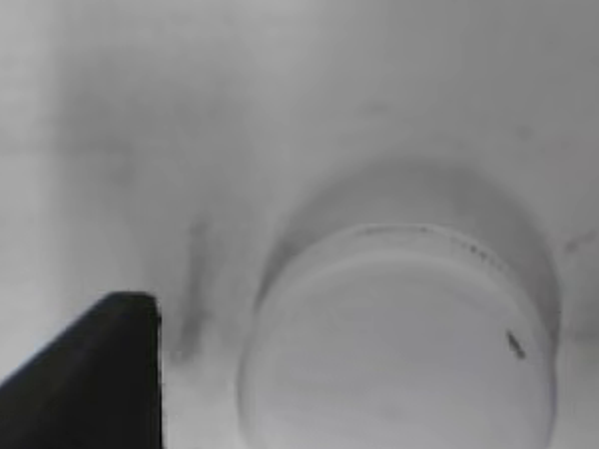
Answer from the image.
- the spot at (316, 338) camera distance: 11.5 centimeters.
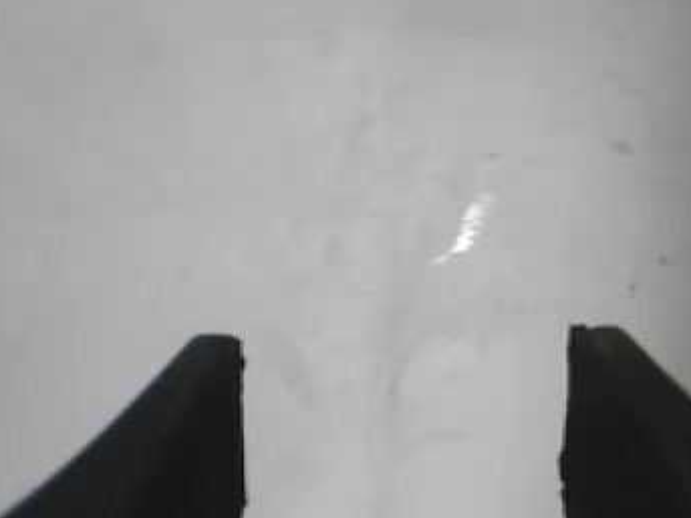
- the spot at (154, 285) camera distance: 29.4 centimeters.
